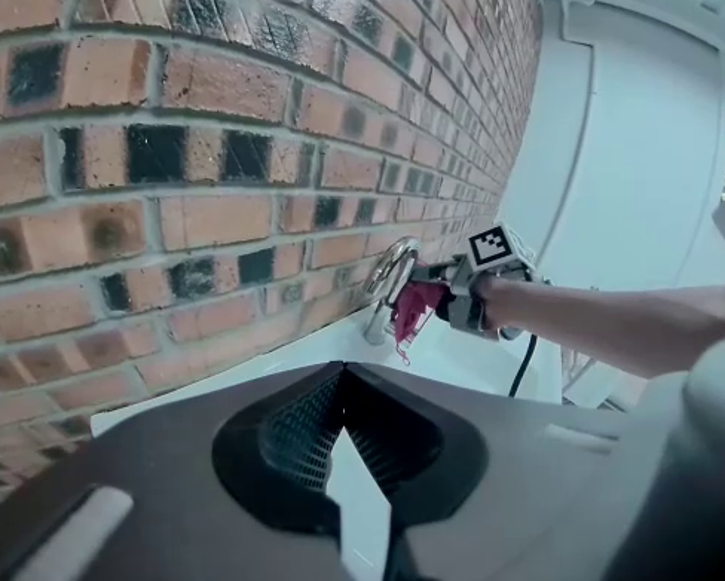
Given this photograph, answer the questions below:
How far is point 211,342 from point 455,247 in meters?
0.888

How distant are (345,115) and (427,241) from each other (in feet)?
1.456

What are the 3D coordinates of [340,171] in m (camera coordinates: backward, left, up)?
(-0.253, 0.025, 0.148)

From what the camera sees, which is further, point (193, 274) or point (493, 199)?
point (493, 199)

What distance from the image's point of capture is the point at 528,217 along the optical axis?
124.4 centimetres

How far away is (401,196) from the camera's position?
0.390 metres

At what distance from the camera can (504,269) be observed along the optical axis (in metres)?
0.283

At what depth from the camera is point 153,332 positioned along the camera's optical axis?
0.179m

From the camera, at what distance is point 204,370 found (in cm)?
26.0

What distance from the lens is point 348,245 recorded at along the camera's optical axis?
1.146 feet

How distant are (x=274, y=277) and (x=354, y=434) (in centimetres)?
21.4

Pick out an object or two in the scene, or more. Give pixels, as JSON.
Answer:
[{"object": "faucet", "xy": [388, 287]}]

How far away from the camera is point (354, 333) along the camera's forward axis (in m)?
0.468

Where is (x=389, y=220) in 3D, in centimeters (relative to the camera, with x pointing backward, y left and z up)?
(-40.2, -5.3, 12.9)

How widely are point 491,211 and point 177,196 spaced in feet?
4.639

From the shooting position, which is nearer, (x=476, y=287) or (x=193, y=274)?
(x=193, y=274)

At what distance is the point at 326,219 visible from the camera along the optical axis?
280 millimetres
